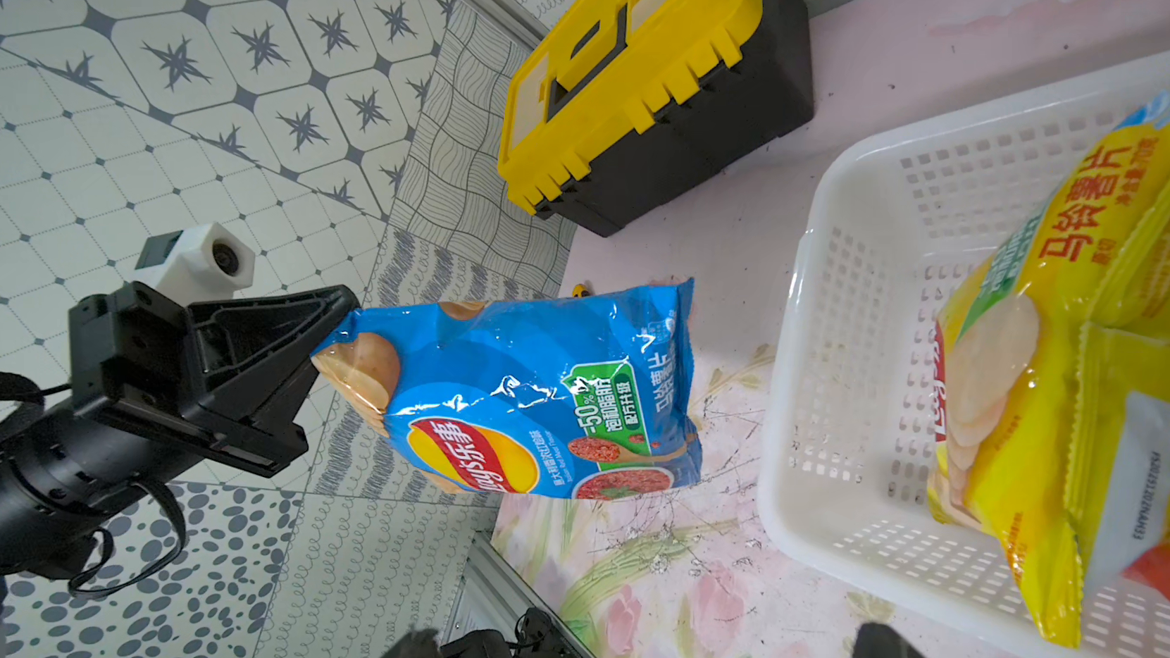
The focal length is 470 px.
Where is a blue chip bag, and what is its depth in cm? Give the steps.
Pixel: (523, 396)
Edge pixels: (360, 415), (690, 386)
Span in the image = √((690 − 360)² + (415 − 386)²) = 331 px
True span ≈ 18.0 cm
Distance = focal length × true span / span in the image = 470 × 18.0 / 331 = 25.6 cm
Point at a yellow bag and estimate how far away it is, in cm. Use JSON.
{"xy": [1095, 329], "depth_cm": 15.1}
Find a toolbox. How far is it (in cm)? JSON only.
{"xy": [663, 79], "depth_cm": 42.4}
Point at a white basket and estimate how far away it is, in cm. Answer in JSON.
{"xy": [931, 191], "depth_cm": 32.7}
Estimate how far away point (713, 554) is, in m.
0.458
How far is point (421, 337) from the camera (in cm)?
25.8
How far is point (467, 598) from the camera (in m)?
0.772
